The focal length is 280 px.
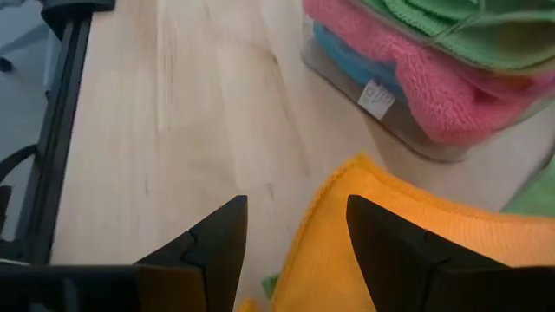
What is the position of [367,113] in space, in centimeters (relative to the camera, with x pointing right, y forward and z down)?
(6.4, 19.4, -3.1)

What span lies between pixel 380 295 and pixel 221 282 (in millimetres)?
48

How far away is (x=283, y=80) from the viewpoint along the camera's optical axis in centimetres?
20.9

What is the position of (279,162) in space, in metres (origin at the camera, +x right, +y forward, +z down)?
(0.003, 0.175, 0.003)

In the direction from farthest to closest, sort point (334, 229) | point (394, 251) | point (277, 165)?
point (277, 165)
point (334, 229)
point (394, 251)

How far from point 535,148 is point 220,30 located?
0.24 m

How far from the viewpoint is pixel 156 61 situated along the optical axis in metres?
0.22

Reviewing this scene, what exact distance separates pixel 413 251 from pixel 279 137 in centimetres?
12.6

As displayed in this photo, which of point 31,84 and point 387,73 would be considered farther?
point 31,84

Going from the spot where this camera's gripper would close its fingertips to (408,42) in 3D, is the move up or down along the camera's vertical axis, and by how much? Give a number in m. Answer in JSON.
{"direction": "up", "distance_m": 0.076}

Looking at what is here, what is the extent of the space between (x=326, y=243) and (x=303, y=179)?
0.04 m

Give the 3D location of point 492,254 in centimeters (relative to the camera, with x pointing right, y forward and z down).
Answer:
(10.9, 13.8, 4.8)

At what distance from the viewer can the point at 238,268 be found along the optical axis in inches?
3.75

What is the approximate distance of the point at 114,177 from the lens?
17.1cm

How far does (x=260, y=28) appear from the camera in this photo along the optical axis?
24.0 centimetres

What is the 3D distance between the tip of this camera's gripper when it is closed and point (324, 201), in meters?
0.05

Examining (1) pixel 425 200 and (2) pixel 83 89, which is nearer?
(1) pixel 425 200

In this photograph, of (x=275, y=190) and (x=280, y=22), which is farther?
(x=280, y=22)

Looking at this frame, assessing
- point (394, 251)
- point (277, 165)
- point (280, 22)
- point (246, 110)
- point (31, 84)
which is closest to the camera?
point (394, 251)

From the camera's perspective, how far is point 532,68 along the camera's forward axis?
11.3cm

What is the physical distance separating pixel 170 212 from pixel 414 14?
0.534 ft

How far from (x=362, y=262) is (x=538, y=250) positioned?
0.11 metres

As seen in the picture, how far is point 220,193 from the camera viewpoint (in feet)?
0.54

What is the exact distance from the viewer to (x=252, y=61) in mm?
220

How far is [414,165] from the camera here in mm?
173

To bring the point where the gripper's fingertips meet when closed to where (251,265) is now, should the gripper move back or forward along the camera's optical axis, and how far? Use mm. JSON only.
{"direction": "forward", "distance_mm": 36}

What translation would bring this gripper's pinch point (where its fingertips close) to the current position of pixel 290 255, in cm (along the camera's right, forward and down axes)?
(-0.3, 3.2, 3.0)
